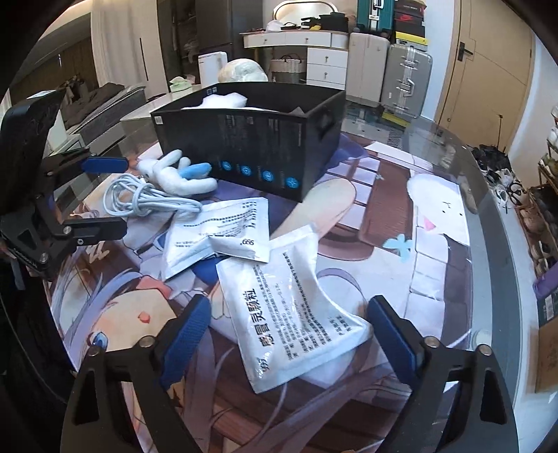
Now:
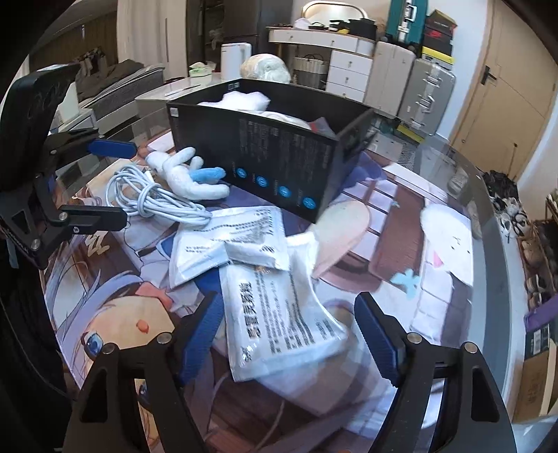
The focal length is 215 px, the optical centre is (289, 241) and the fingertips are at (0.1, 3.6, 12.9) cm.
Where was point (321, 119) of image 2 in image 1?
[297, 108]
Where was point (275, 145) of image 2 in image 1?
[253, 133]
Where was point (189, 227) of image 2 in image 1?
[180, 221]
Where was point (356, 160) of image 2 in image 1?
[337, 143]
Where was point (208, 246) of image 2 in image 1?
[196, 240]
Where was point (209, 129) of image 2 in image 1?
[192, 130]
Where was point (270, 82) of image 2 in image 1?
[245, 82]
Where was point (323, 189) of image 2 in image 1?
[302, 167]
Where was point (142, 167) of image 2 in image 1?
[135, 176]
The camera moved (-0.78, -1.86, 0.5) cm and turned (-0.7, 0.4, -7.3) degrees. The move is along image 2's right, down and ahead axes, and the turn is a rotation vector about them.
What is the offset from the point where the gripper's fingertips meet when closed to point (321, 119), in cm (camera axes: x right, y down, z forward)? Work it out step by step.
Match in image 1: (297, 108)
Lens distortion: too large to triangulate
Depth ~ 20.9 cm
Right of the camera ~ 3.6 cm
Down from the camera ~ -13.6 cm
From the fingertips = (right, down, depth) - fingertips = (3.6, -13.6, 20.9) - (0.1, 3.6, 12.9) = (3.5, -17.2, 8.0) cm
If I closed now, would that point be between the fingertips? no
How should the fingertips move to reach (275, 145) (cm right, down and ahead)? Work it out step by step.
Match in image 1: (253, 133)
Lens distortion: too large to triangulate
Depth ~ 13.5 cm
Right of the camera ~ -0.9 cm
Down from the camera ~ -6.5 cm
From the fingertips = (right, down, depth) - fingertips = (-0.9, -6.5, 13.5) - (0.1, 3.6, 12.9) = (-1.0, -10.1, 0.6) cm
If I closed now, would that point be between the fingertips? no
